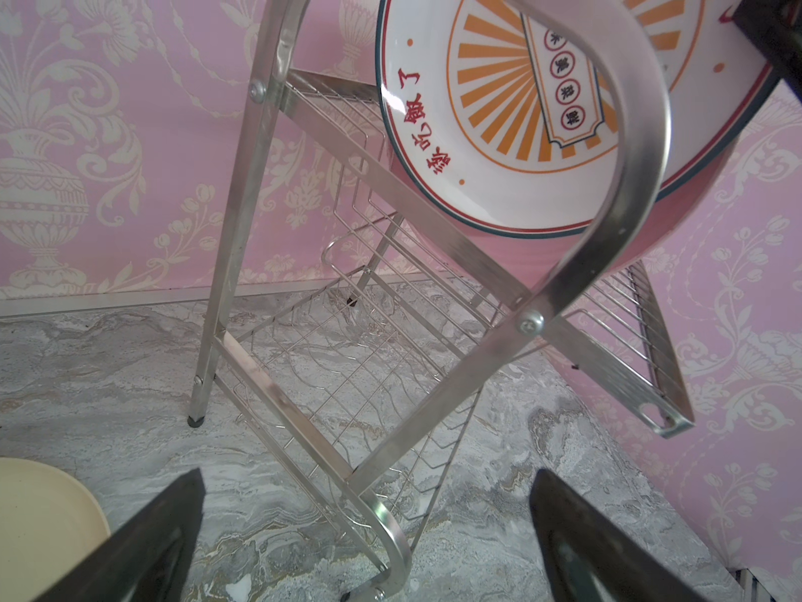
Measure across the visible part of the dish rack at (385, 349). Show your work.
Physical size ≈ 29.0 cm
Edge pixels: (211, 288), (667, 334)
Size in pixels = √((667 − 211)² + (334 − 288)²) = 458 px
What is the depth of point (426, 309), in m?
0.70
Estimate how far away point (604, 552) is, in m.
0.07
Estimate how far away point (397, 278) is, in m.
0.73
